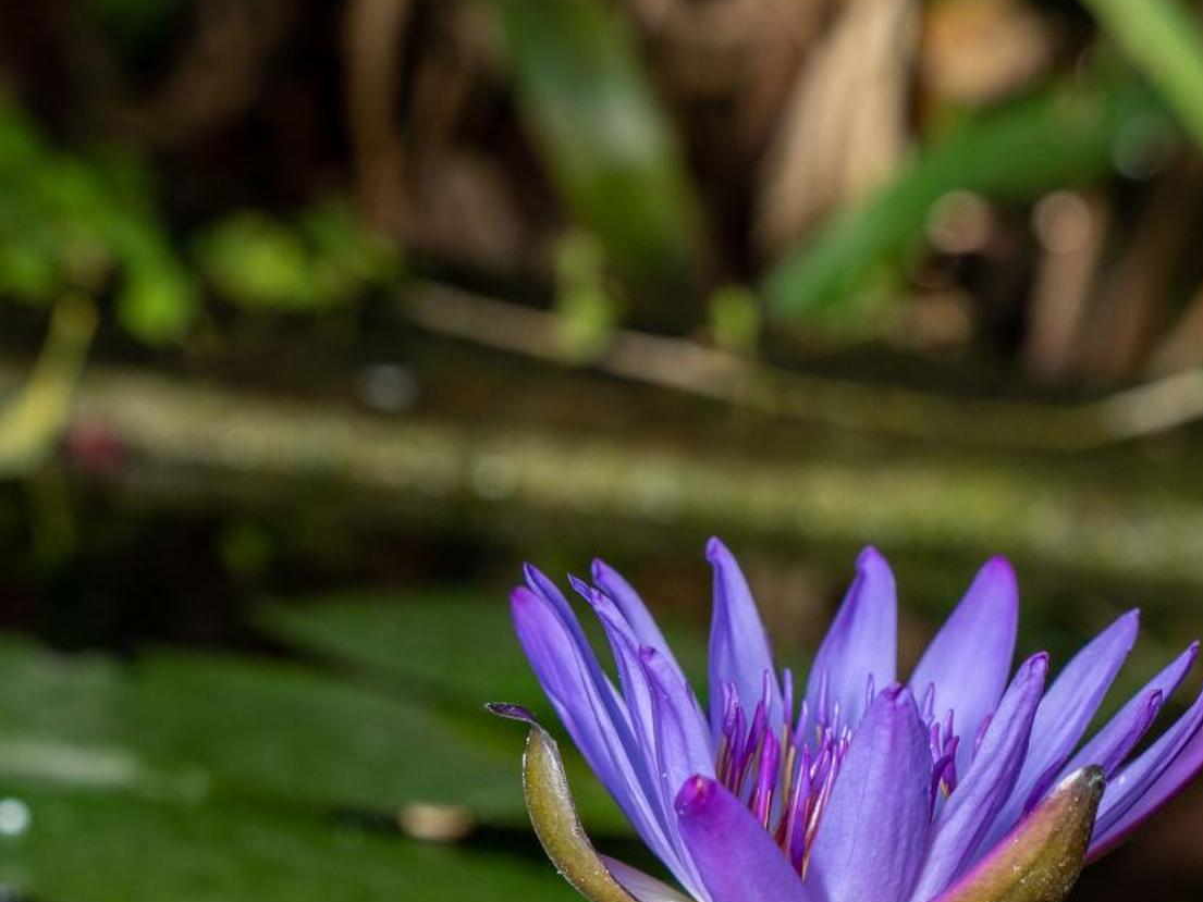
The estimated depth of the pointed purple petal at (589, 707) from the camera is 21.1 inches.
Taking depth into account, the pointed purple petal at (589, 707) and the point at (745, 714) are 1.4 inches apart.
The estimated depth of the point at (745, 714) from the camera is 22.2 inches.
